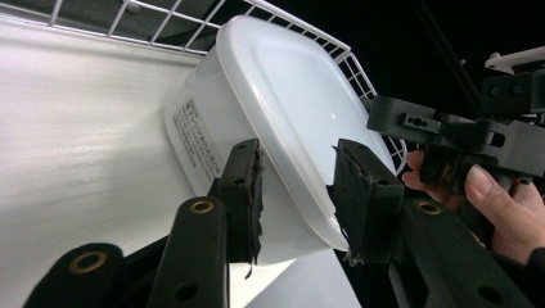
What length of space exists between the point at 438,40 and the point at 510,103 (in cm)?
89.2

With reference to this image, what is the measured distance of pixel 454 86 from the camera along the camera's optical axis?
946 millimetres

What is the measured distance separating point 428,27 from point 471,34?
0.131 metres

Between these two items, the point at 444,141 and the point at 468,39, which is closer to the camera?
the point at 444,141

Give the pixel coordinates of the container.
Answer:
[269,128]

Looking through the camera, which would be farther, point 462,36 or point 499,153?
point 462,36

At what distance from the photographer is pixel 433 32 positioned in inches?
37.55

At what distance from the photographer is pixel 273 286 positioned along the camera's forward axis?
0.411 m

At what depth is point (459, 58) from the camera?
36.90 inches

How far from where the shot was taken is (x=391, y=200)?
7.5 cm

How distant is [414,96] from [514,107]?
2.873 ft

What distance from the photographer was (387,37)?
1035 millimetres

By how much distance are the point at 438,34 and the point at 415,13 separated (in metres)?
0.113

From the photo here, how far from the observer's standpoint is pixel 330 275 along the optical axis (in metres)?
0.521

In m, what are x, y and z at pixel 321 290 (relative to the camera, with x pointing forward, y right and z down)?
(0.484, 0.086, 0.238)

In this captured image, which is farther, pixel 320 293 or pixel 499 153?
pixel 320 293

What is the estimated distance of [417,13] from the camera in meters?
0.978

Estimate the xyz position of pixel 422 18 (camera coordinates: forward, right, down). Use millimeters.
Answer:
(968, 523, -475)
